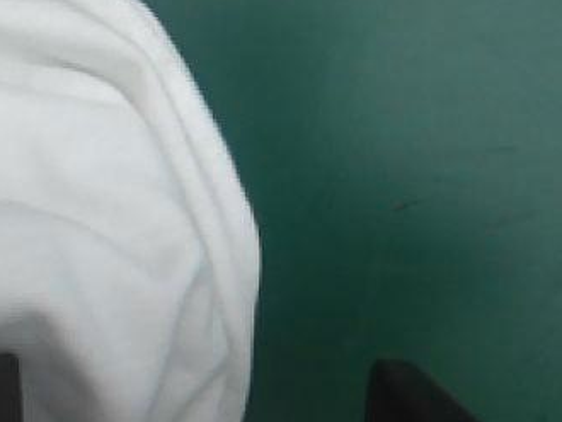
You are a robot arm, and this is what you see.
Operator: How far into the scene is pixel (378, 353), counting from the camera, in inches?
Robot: Its depth is about 6.0 in.
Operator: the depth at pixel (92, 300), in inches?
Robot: About 4.7 in.
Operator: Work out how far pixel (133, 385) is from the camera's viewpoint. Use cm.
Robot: Close to 12.2 cm.
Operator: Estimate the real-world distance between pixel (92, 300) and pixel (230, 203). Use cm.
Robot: Looks like 2.9 cm.
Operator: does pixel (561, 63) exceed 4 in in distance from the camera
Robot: Yes.
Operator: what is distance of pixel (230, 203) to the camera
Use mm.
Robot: Close to 136 mm.
